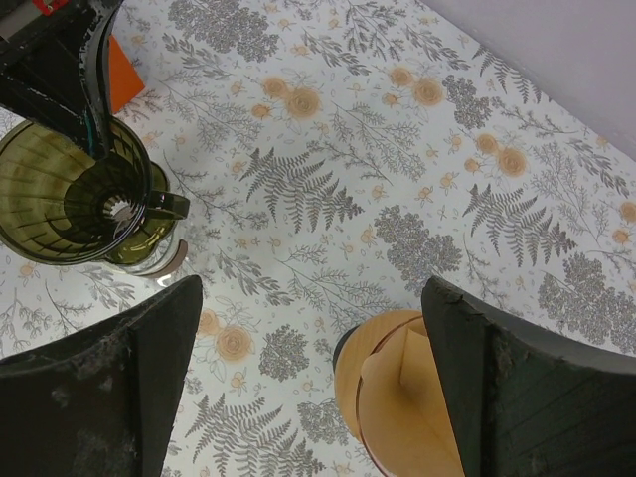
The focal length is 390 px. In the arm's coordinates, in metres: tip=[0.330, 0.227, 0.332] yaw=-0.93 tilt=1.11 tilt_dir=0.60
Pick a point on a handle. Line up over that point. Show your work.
Handle: pixel (169, 206)
Where the gripper would land: (289, 314)
Gap right in the image ≈ -0.087 m
Gap up in the image ≈ 0.066 m
Image right, in the arm's axes = (cos(yaw), sin(yaw)) = (cos(-0.93), sin(-0.93)) = (0.598, -0.802)
Image up, in the arm's axes = (-sin(yaw), cos(yaw)) = (0.802, 0.598)
Move = gap right * image right + gap up * image up = -0.087 * (0.598, -0.802) + 0.066 * (0.802, 0.598) = (0.001, 0.109) m
Goal = tip + move = (0.330, 0.227) + (0.001, 0.109) = (0.331, 0.336) m
Distance to move = sqrt(0.001^2 + 0.109^2) = 0.109 m
Lined up already (within 0.02 m)? 0.109 >= 0.02, so no
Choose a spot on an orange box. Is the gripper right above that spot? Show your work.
Orange box: pixel (126, 84)
Where the gripper would land: (289, 314)
Gap right in the image ≈ -0.198 m
Gap up in the image ≈ 0.272 m
Image right, in the arm's axes = (cos(yaw), sin(yaw)) = (cos(-0.93), sin(-0.93)) = (0.598, -0.802)
Image up, in the arm's axes = (-sin(yaw), cos(yaw)) = (0.802, 0.598)
Move = gap right * image right + gap up * image up = -0.198 * (0.598, -0.802) + 0.272 * (0.802, 0.598) = (0.100, 0.321) m
Goal = tip + move = (0.330, 0.227) + (0.100, 0.321) = (0.430, 0.548) m
Distance to move = sqrt(0.100^2 + 0.321^2) = 0.336 m
Lined up (within 0.02 m)? 0.336 >= 0.02, so no
